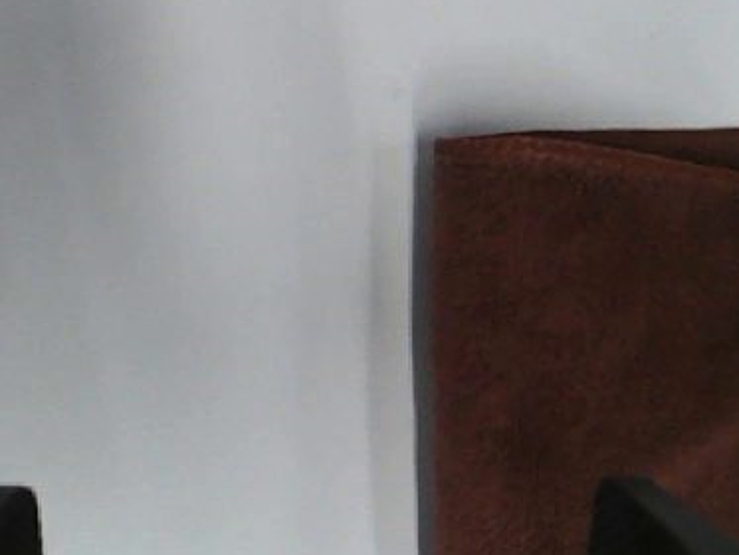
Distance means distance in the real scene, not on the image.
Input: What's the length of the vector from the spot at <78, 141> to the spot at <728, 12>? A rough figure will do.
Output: Roughly 17 centimetres
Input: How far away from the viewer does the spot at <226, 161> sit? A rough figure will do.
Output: Roughly 20 centimetres
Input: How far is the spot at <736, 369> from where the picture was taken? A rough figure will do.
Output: Roughly 26 centimetres
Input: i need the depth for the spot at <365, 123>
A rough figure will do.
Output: Roughly 22 centimetres
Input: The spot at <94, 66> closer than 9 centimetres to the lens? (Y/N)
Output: N
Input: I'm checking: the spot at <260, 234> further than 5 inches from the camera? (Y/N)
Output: Y
